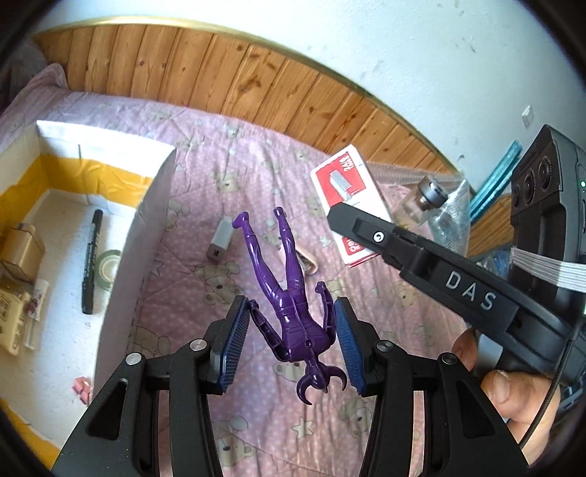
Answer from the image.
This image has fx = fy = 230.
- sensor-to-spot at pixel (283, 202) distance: 39.8 centimetres
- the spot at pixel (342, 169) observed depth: 14.7 centimetres
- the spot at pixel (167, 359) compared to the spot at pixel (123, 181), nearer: the spot at pixel (167, 359)
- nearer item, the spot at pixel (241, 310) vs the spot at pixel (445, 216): the spot at pixel (241, 310)
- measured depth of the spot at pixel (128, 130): 32.0 centimetres
